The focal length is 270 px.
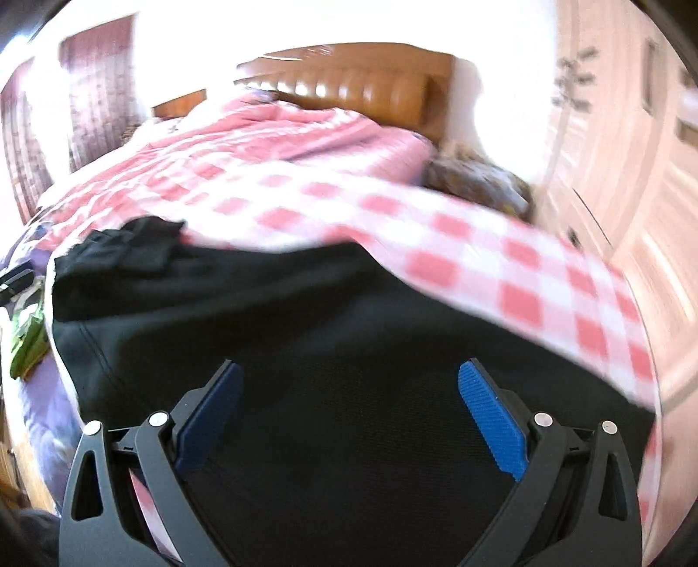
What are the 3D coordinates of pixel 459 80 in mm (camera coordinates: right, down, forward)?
(654, -1262, 1154)

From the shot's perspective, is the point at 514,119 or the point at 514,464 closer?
the point at 514,464

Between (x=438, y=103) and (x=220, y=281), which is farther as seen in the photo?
(x=438, y=103)

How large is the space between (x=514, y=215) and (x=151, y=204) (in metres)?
1.493

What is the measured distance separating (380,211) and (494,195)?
43.90 inches

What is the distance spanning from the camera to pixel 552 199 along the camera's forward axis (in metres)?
0.883

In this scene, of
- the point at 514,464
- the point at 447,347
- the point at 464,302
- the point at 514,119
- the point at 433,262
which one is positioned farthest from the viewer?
the point at 514,119

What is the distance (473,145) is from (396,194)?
1.406m

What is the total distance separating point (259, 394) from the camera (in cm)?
19.1

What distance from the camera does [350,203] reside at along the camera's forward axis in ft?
1.341

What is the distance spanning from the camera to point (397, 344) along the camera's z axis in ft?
0.691

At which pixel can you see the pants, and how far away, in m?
(332, 332), 0.227 m

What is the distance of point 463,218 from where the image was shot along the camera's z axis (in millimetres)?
391

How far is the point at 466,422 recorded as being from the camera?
16.9 centimetres

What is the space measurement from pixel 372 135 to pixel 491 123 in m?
0.797

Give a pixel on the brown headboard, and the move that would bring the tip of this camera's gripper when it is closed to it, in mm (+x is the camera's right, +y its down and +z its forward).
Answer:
[371,87], offset (128, -1264, 1168)

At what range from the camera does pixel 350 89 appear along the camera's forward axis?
53.38 inches

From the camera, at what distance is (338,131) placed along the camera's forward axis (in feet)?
3.507

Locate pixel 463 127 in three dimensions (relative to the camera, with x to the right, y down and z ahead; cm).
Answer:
(70.9, -101.4, 135.2)
